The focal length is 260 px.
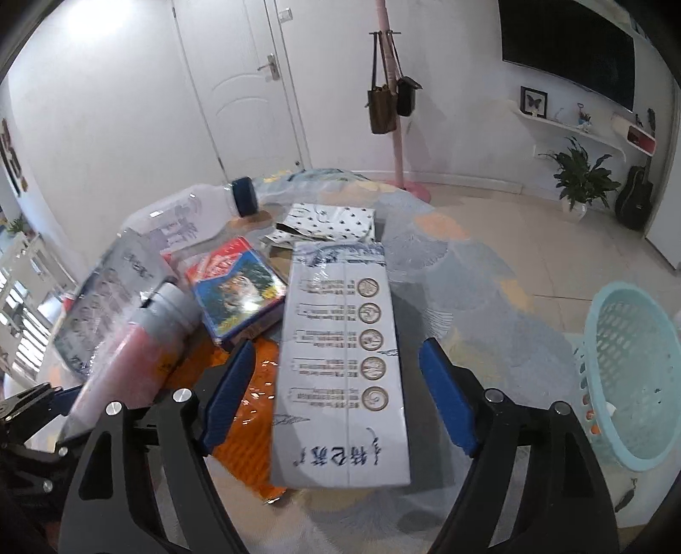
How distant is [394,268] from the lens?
191 mm

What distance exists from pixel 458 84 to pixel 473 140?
38.0 cm

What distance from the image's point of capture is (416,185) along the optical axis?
5.175 ft

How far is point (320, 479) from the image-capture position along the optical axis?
0.072 m

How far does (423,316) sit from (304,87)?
172.5 centimetres

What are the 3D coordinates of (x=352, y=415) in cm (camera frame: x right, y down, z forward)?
(0.5, 5.3, 9.1)

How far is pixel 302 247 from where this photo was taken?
153 millimetres

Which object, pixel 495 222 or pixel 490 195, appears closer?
pixel 495 222

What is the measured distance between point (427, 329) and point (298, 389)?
9.3 cm

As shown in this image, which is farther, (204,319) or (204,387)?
(204,319)

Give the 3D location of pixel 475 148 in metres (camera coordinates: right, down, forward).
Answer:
(0.852, -0.810, 1.348)

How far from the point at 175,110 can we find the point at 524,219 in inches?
97.28

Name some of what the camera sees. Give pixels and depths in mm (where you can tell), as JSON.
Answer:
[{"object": "plant", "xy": [579, 179]}, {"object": "spotted paper bag", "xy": [332, 222], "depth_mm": 217}, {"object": "wall TV", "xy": [566, 56]}, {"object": "small colourful box", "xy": [238, 290], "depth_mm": 168}, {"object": "pink coat stand", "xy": [398, 153], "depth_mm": 1342}, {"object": "clear plastic bottle", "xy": [187, 213]}]

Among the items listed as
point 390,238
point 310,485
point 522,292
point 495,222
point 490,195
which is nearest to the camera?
point 310,485

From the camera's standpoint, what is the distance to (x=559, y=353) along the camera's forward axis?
0.415ft

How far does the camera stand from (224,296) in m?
0.166

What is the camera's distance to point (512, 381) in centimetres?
12.4

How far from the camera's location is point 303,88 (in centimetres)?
135.0
